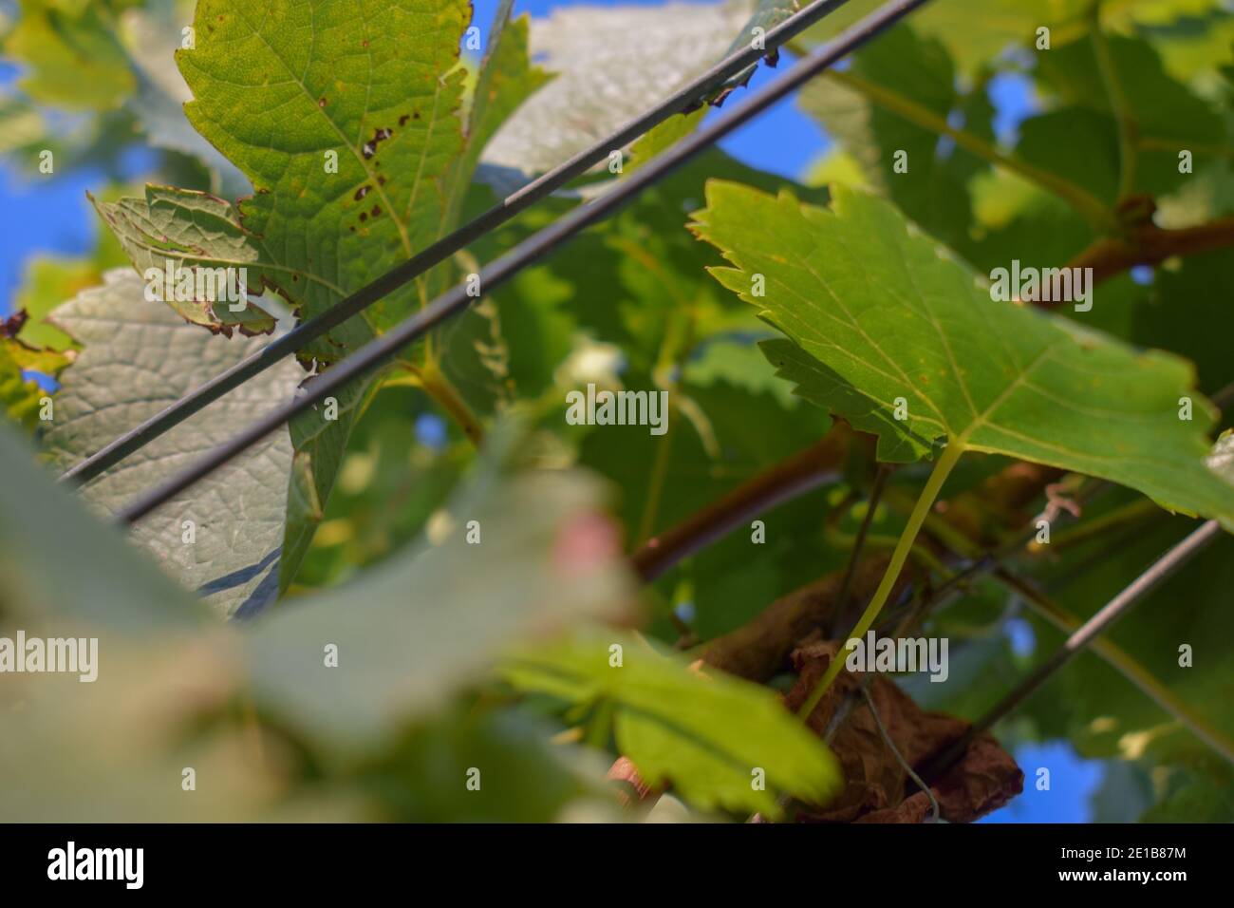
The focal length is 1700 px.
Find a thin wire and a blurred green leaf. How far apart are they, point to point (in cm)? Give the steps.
Thin wire: pixel (1085, 636), depth ≈ 43.9 cm
Blurred green leaf: pixel (685, 723), depth ≈ 29.7 cm
Difference in the image plane ≈ 10.9 cm
Depth difference = 43.9 − 29.7 = 14.2 cm
Straight-line distance = √(difference in the image plane² + depth difference²) = √(10.9² + 14.2²) = 17.9 cm
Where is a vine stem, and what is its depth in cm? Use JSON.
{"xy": [891, 568], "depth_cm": 41.9}
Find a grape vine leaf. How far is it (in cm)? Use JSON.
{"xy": [444, 603], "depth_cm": 27.4}
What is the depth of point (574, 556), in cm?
27.5
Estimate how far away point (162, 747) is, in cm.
26.7
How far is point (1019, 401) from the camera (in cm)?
41.3
